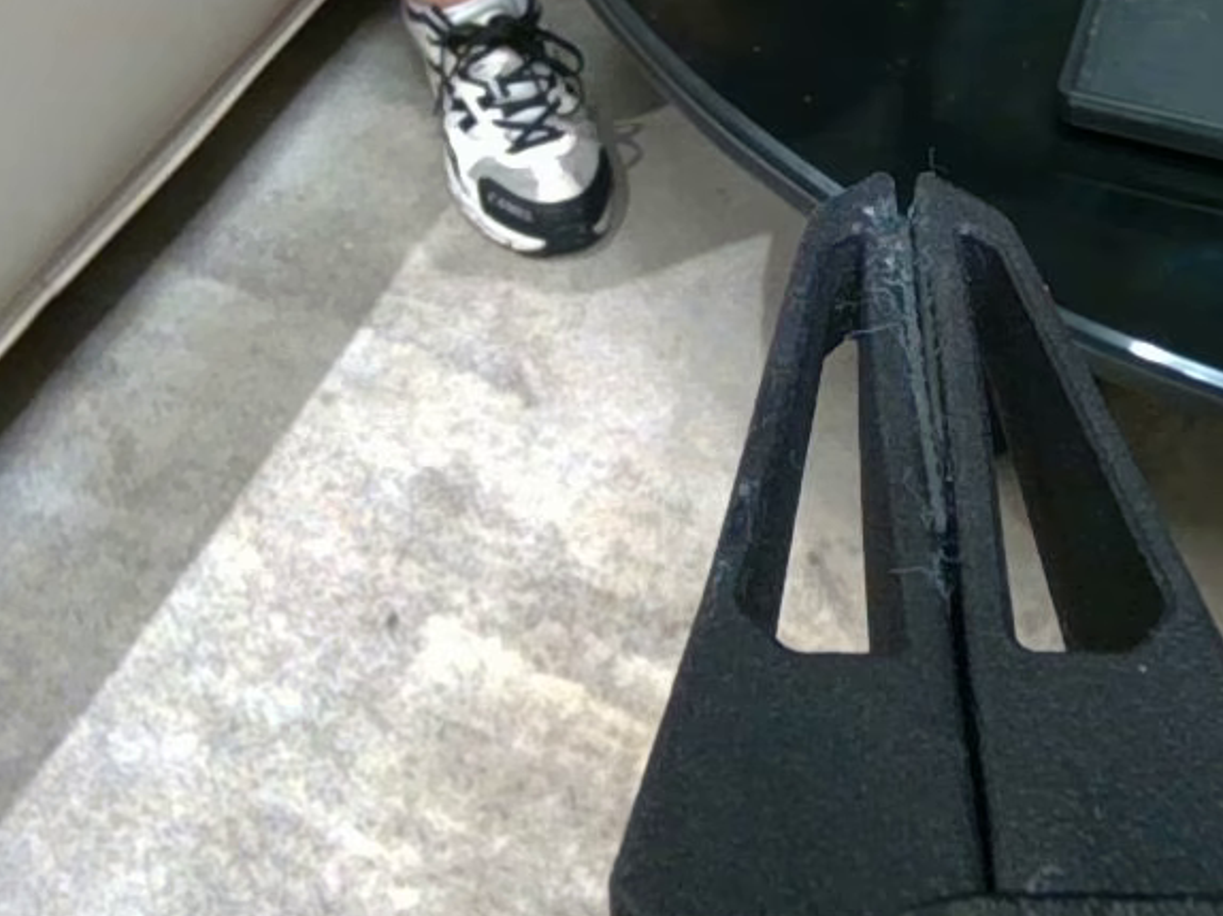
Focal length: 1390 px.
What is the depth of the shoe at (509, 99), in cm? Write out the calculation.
Real size ≈ 19.1 cm
Opposite edges: (480, 0), (554, 253)
Size in pixels = √((554 - 480)² + (253 - 0)²) = 264 px
Depth = focal length · real size / size in pixels = 1390 · 19.1 / 264 = 100.6 cm
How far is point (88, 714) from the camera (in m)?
0.845
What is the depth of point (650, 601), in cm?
87.9
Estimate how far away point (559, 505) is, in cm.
92.3
